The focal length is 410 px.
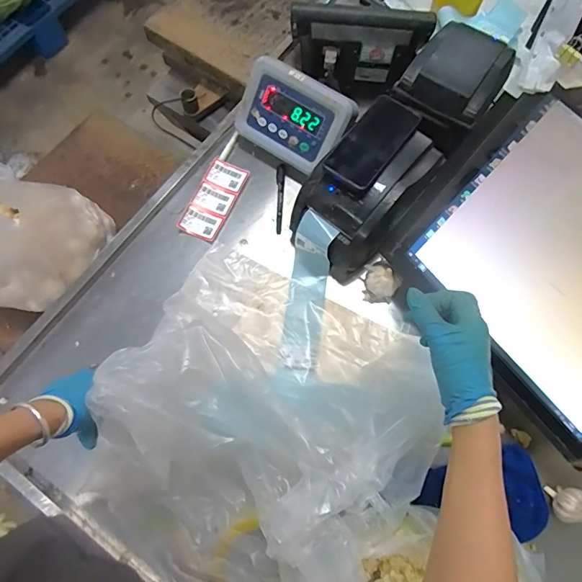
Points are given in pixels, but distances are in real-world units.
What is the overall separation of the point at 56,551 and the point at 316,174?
0.580m

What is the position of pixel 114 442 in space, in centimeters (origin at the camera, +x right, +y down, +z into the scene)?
(-23.5, 20.2, 54.3)

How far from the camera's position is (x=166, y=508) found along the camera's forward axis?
0.557m

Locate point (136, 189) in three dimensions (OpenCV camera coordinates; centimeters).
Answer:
(-38.8, -25.6, 102.4)

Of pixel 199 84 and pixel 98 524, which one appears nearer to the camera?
pixel 98 524

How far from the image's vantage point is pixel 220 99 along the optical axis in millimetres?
1182

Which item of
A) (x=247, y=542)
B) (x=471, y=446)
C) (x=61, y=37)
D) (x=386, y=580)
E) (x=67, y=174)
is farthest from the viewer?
(x=61, y=37)

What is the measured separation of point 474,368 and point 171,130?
3.655 ft

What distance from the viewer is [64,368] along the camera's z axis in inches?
25.77

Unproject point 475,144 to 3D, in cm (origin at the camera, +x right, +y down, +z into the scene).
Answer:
(21.7, -17.2, 47.9)

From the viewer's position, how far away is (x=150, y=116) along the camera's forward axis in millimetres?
1198

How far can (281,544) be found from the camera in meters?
0.423

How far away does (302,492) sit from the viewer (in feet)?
1.478

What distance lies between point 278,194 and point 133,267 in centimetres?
28.7

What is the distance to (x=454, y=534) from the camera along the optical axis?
1.144ft

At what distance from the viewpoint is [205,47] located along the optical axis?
1.141 metres

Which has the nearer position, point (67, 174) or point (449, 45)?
point (449, 45)

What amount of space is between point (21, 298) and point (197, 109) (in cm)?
67.4

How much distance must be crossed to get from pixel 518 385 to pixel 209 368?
44.1 cm

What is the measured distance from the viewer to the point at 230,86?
1149 millimetres

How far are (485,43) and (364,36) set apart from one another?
215 millimetres

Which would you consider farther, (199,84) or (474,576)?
(199,84)

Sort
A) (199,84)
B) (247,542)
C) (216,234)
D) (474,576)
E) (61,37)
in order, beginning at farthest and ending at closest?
(61,37), (199,84), (216,234), (247,542), (474,576)
